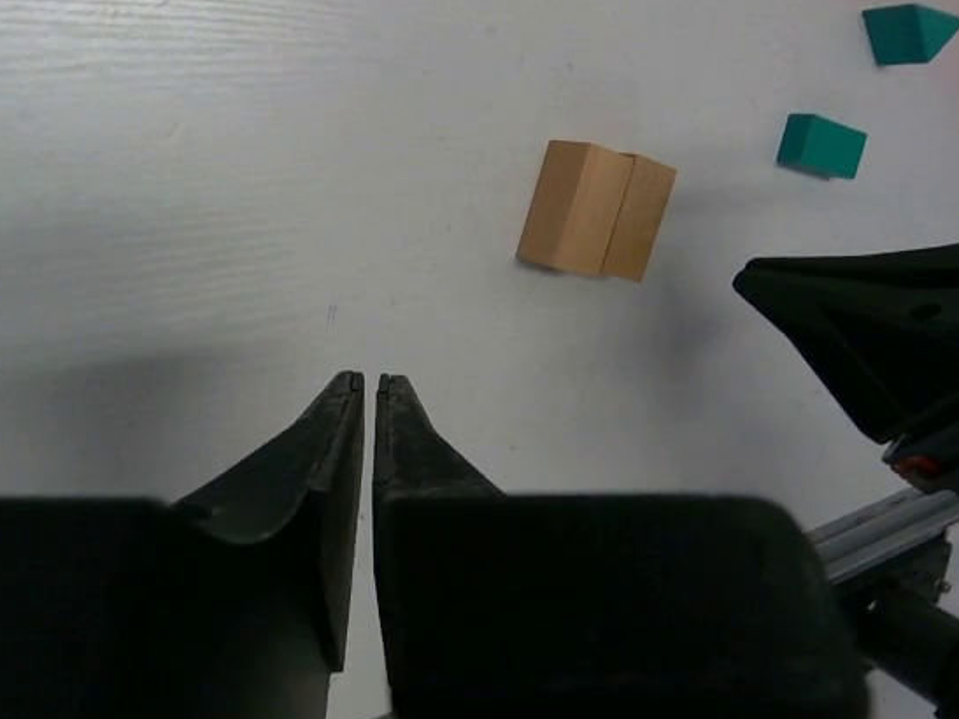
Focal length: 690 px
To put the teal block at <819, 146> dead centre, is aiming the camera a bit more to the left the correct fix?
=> no
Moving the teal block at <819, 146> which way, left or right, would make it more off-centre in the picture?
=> right
